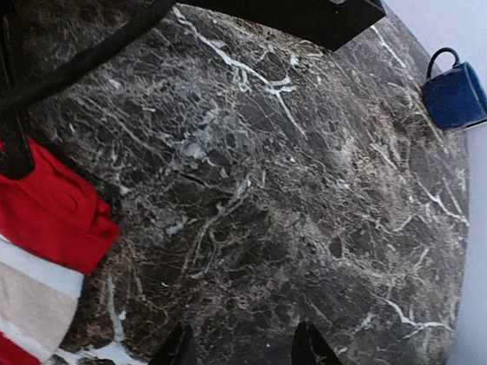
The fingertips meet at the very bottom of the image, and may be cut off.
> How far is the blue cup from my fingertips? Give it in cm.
About 42.6 cm.
